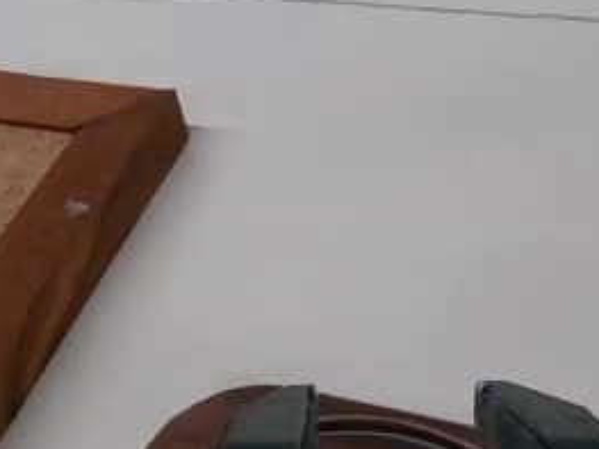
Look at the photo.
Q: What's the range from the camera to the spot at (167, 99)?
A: 22.5 cm
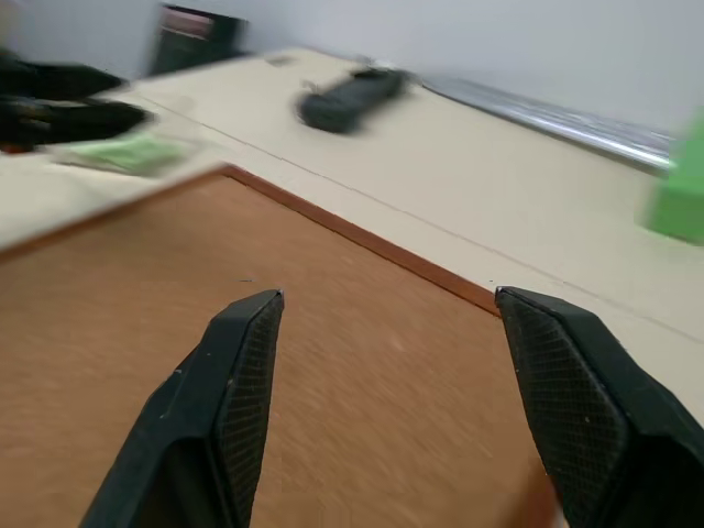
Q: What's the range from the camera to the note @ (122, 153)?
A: 47.0 cm
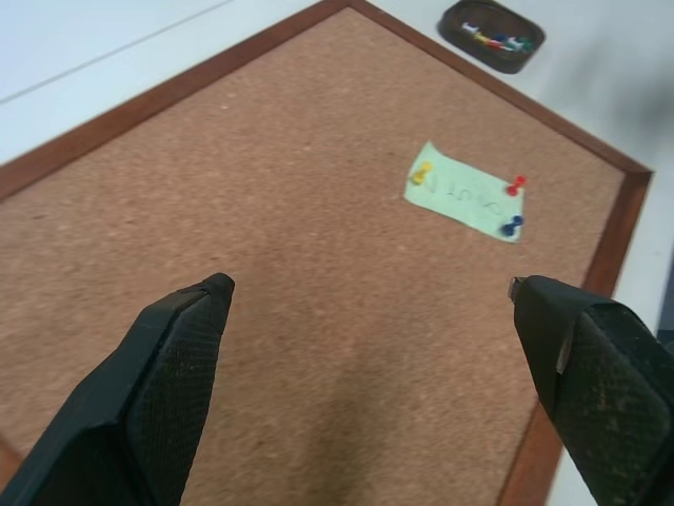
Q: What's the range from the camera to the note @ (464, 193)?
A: 26.1 cm
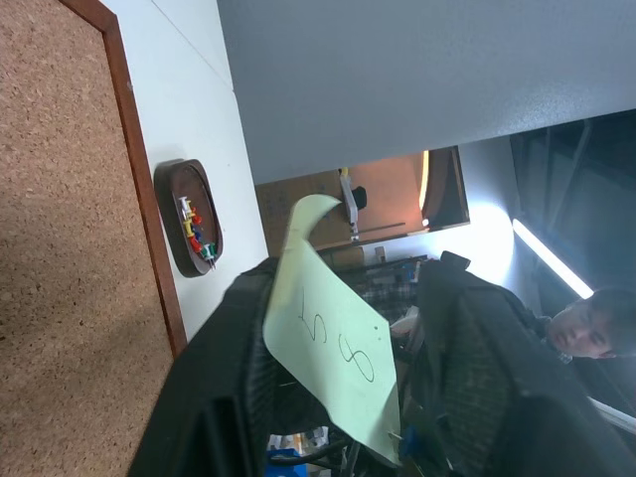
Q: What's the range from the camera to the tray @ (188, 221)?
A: 29.5 cm
